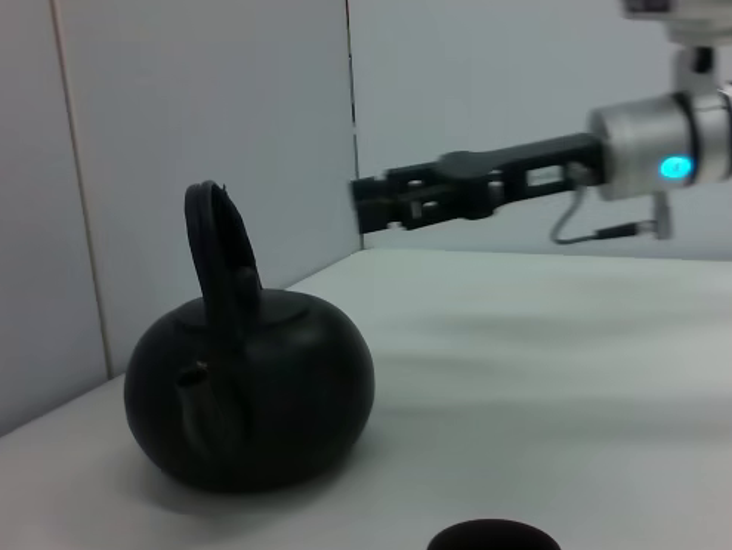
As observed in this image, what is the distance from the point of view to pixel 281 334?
0.442 m

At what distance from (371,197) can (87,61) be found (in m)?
0.233

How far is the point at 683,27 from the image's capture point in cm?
47.8

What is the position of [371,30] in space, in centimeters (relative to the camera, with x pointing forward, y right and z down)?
(90.4, 0.6, -24.2)

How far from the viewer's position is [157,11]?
0.658m

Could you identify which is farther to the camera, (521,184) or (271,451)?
(521,184)

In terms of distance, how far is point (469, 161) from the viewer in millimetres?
502

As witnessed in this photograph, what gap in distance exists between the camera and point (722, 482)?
438mm

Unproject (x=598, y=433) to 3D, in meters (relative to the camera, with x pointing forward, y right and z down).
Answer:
(0.498, 0.127, 0.088)

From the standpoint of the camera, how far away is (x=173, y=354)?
1.444 ft

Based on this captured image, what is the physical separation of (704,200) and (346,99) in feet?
1.162

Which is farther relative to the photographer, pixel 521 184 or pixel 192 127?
pixel 192 127

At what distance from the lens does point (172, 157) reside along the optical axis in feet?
2.243

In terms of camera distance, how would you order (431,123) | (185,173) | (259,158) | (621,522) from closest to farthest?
1. (621,522)
2. (185,173)
3. (259,158)
4. (431,123)

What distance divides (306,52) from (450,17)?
14.2cm

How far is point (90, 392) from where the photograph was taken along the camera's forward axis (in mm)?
615

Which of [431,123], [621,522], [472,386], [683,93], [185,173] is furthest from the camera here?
[431,123]

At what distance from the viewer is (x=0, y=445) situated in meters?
0.540

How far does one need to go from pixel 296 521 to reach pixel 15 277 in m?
0.255

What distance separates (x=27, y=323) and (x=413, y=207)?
0.261 m

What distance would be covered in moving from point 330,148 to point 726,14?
0.485 m

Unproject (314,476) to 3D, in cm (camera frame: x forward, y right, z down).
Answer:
(47.1, -2.7, 10.7)

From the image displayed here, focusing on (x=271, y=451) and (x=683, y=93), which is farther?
(x=683, y=93)
